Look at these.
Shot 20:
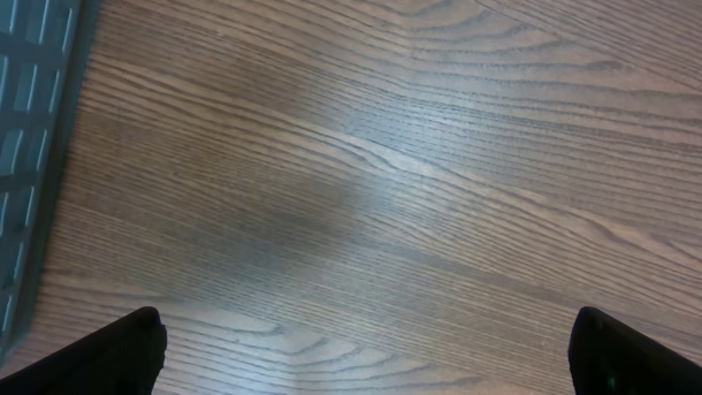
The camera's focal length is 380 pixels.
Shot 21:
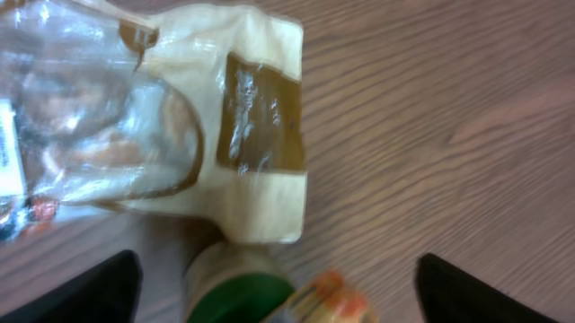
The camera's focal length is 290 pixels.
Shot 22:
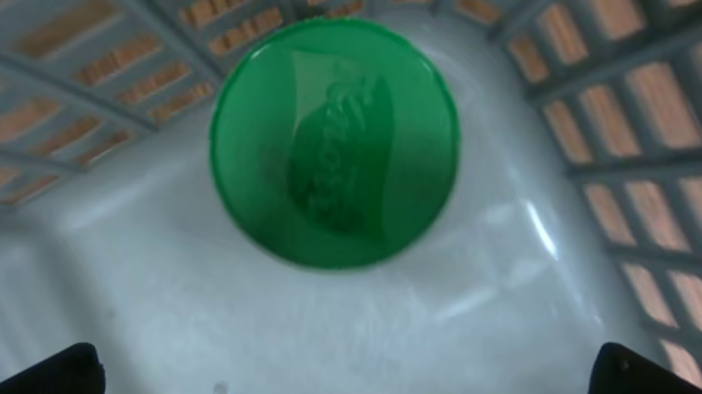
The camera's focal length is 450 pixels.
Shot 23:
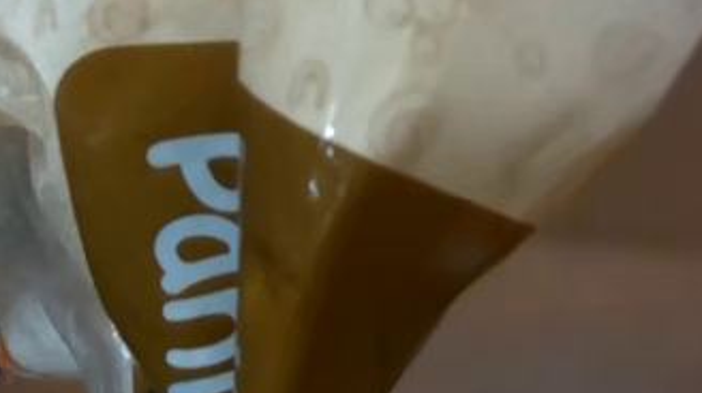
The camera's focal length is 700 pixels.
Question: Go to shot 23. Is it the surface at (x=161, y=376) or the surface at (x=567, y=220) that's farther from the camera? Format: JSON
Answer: {"answer": "surface at (x=567, y=220)"}

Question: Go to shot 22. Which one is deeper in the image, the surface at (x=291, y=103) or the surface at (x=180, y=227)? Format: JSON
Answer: {"answer": "surface at (x=180, y=227)"}

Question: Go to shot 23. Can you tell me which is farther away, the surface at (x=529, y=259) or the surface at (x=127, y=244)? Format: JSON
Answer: {"answer": "surface at (x=529, y=259)"}

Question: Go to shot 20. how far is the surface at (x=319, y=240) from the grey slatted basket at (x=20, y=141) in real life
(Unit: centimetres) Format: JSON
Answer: {"answer_cm": 19.4}

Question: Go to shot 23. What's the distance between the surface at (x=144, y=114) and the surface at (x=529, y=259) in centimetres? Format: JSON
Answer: {"answer_cm": 47.4}

